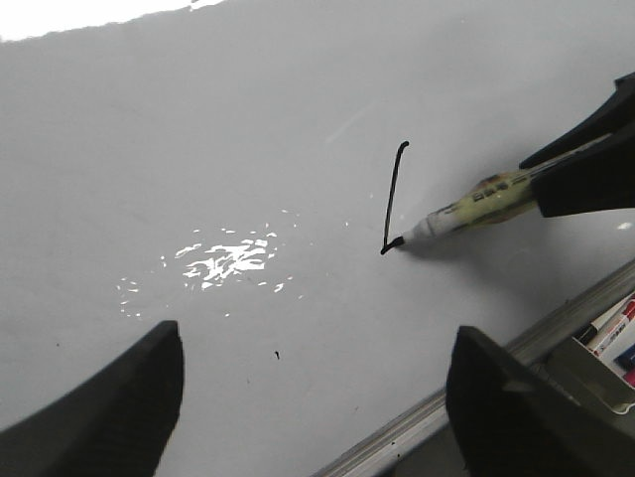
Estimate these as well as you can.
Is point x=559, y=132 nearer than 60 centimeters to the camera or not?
yes
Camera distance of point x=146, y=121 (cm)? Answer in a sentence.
The camera is separated from point x=146, y=121 by 22.2 centimeters.
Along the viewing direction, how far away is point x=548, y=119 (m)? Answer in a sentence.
Point x=548, y=119 appears at a camera distance of 0.321 meters.
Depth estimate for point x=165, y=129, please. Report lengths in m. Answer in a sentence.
The camera is separated from point x=165, y=129 by 0.225 meters.
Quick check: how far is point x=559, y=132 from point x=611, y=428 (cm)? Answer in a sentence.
The straight-line distance between point x=559, y=132 and point x=611, y=428 is 28.7 centimeters.
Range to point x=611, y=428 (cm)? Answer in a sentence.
Point x=611, y=428 has a depth from the camera of 7.5 centimeters.
